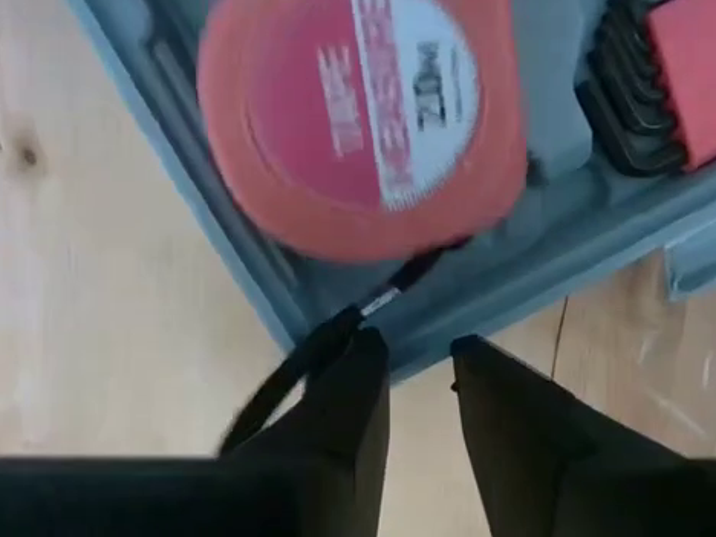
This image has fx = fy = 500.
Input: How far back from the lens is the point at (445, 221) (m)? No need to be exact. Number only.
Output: 0.08
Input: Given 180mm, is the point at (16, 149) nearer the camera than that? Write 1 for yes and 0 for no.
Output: 1
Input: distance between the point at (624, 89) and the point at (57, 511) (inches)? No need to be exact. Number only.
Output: 4
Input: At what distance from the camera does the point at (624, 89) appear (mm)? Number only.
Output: 99
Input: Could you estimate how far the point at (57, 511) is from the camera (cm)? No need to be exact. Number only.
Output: 4
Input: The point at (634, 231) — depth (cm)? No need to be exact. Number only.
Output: 10
